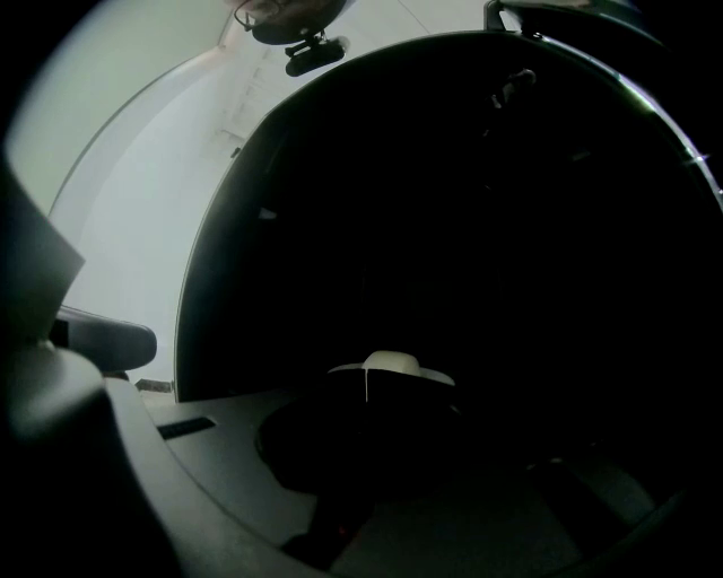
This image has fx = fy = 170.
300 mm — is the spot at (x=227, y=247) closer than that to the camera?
Yes.
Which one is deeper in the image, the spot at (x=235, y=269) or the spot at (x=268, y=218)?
spot at (x=268, y=218)
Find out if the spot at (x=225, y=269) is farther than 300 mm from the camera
No.
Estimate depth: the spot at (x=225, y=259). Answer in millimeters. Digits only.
145
